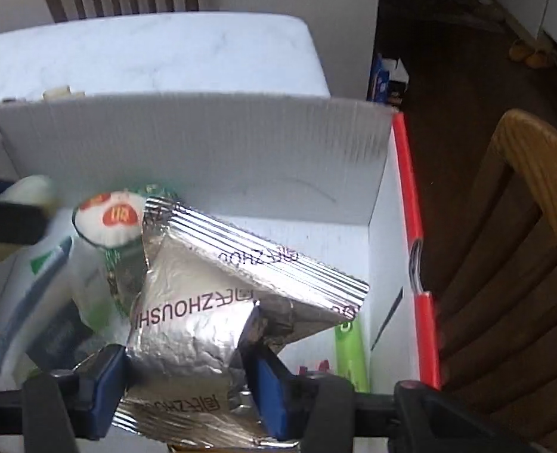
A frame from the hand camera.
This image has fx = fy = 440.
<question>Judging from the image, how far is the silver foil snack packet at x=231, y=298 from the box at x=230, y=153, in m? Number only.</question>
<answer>0.171</answer>
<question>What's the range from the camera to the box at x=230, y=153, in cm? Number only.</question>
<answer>28.9</answer>
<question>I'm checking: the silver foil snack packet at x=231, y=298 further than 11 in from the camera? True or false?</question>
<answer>false</answer>
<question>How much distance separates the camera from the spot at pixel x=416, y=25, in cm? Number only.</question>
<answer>214.7</answer>
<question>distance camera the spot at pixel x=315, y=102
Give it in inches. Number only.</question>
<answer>10.0</answer>
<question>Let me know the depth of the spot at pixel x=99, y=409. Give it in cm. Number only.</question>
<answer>9.2</answer>
